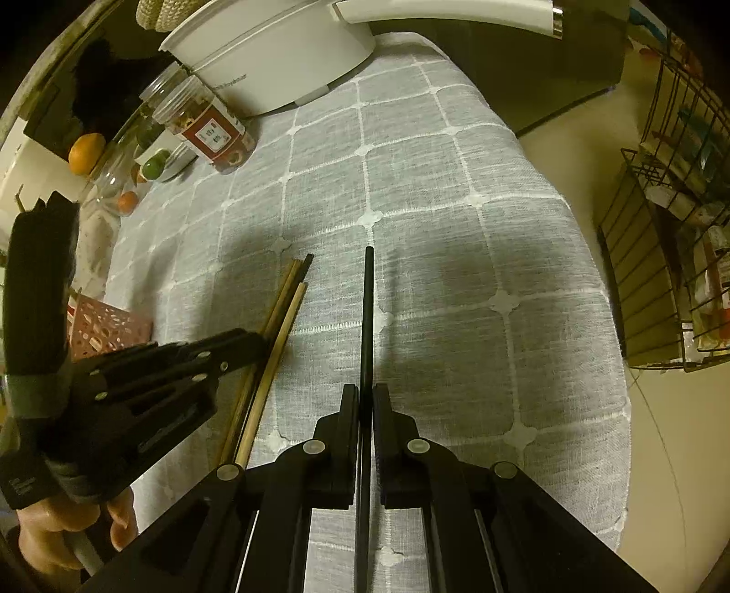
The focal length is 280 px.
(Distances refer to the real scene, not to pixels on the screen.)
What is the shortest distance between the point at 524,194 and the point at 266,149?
24.7cm

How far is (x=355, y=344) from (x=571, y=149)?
0.700m

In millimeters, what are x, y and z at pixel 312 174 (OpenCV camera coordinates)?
(-45, -121, 207)

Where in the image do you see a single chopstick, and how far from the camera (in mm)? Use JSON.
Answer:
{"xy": [366, 310], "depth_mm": 143}

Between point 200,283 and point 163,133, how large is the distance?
0.240 meters

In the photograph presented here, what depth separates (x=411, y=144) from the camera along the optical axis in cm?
18.1

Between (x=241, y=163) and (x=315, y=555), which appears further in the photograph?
(x=241, y=163)

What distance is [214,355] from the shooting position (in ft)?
0.437

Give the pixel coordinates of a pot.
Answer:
(274, 55)

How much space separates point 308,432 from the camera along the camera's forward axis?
157 millimetres

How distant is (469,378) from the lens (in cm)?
13.5

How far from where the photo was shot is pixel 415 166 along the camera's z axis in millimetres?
176

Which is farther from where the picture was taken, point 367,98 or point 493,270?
point 367,98

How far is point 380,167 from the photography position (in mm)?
185

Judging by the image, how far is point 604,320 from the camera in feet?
0.377

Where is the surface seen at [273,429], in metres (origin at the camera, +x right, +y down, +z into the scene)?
(-0.060, 0.070, 0.165)

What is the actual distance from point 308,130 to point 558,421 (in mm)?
306

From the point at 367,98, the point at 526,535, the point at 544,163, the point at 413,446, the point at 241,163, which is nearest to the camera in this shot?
the point at 526,535

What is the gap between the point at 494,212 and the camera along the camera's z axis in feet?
0.492
